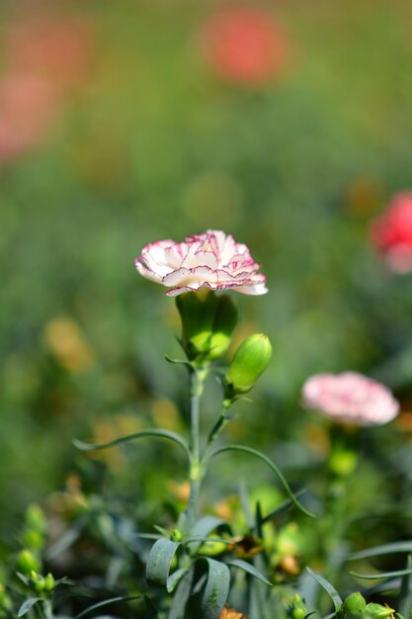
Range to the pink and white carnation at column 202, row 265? 37.1 centimetres
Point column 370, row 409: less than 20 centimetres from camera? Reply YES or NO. NO
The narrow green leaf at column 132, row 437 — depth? 38.5 centimetres
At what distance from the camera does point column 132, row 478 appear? 56.1 centimetres
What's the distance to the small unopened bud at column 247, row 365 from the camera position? 37.9 centimetres
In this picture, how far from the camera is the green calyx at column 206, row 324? 38.7 centimetres
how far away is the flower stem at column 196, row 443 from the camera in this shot 38.4 centimetres
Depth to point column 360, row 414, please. 43.3 centimetres
